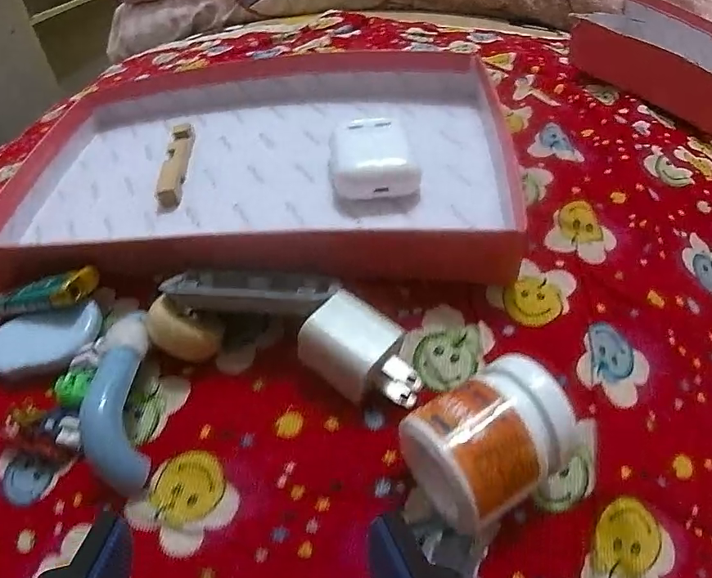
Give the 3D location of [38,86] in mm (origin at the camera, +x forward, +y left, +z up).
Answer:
(1155, 845, 635)

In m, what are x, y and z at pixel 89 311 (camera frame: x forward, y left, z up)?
(0.202, 0.117, -0.007)

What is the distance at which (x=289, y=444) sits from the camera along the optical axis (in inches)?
6.68

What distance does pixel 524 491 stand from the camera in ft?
0.429

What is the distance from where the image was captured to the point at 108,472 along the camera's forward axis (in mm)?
148

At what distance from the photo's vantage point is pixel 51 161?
293 millimetres

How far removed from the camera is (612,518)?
14.0 cm

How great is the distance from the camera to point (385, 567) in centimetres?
9.2

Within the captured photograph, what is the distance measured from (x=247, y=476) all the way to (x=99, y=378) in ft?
0.216

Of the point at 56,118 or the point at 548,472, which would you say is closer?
the point at 548,472

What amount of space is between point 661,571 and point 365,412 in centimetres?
12.0

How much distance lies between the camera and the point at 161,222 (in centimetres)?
25.3

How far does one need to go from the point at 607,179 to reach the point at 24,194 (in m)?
0.347

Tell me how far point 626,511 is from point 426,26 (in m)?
0.524

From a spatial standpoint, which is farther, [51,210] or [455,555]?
[51,210]

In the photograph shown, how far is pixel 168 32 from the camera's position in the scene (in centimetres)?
75.4

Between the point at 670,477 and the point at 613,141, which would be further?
the point at 613,141

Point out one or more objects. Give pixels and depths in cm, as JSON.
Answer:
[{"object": "pill bottle", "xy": [490, 445], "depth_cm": 12.8}, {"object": "red tray", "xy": [253, 245], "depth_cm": 20.1}, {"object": "red smiley-flower bedspread", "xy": [253, 499], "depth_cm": 15.7}]
